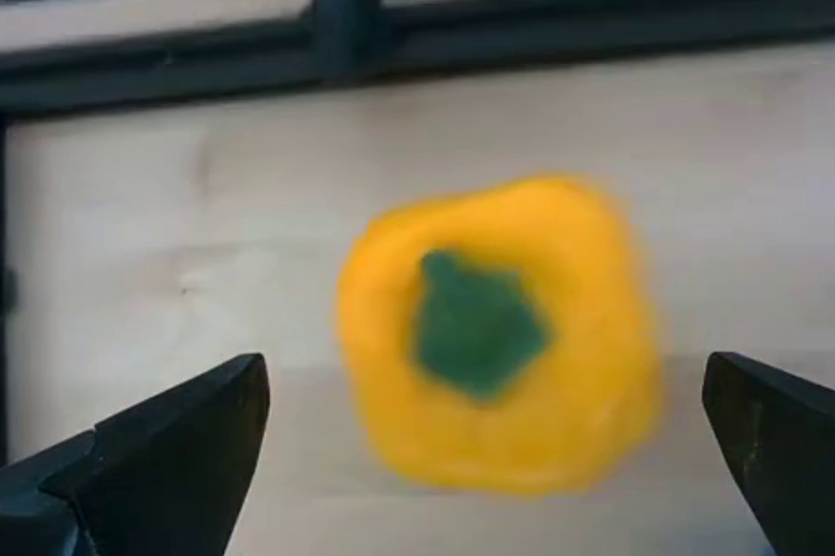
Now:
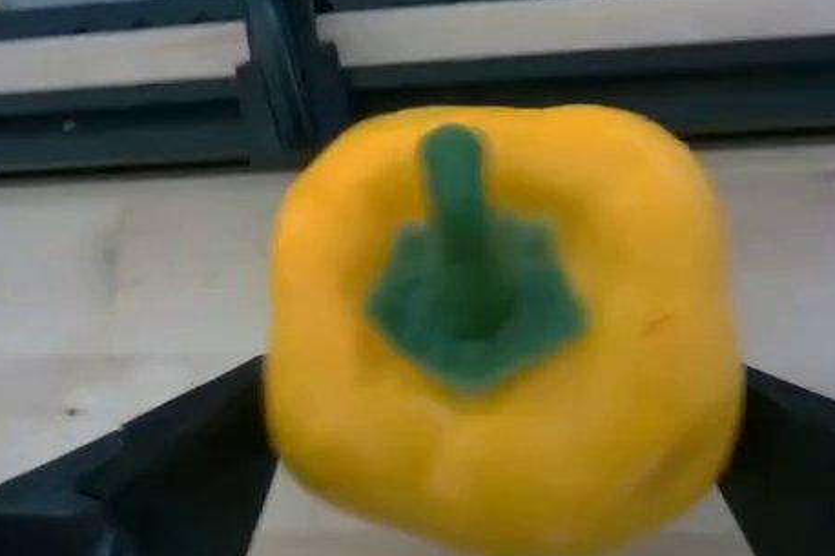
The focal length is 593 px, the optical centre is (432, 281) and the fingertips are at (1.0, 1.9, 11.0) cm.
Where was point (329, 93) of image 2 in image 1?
[379, 27]
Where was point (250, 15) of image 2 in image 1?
out of view
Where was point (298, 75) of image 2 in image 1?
[353, 12]
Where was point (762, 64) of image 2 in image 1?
out of view
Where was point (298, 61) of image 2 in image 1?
out of view
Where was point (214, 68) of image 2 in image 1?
[284, 11]
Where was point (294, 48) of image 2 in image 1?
out of view
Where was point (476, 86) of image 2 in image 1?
[493, 15]
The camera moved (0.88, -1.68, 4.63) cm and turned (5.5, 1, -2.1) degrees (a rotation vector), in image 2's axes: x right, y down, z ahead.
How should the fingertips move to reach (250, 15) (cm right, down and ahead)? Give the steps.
Same point in image 1: out of view, so can't triangulate
Depth by eye: about 13.4 cm
Right of the camera = (x - centre x) * depth / focal length = (250 - 432) * 13.4 / 593 = -4.1 cm
Down from the camera = (y - centre y) * depth / focal length = (15 - 281) * 13.4 / 593 = -6.0 cm
From the fingertips = (right, down, depth) - fingertips = (-4.1, -6.0, 13.4) - (1.0, 1.9, 11.0) = (-5.1, -7.9, 2.4) cm
Between the fingers? no
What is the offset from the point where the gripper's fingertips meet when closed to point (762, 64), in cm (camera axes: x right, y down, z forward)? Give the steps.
Same point in image 1: out of view, so can't triangulate
Depth by eye: about 14.2 cm
Right of the camera = (x - centre x) * depth / focal length = (762 - 432) * 14.2 / 593 = 7.9 cm
Down from the camera = (y - centre y) * depth / focal length = (64 - 281) * 14.2 / 593 = -5.2 cm
From the fingertips = (right, down, depth) - fingertips = (7.9, -5.2, 14.2) - (1.0, 1.9, 11.0) = (6.9, -7.1, 3.2) cm
Between the fingers? no
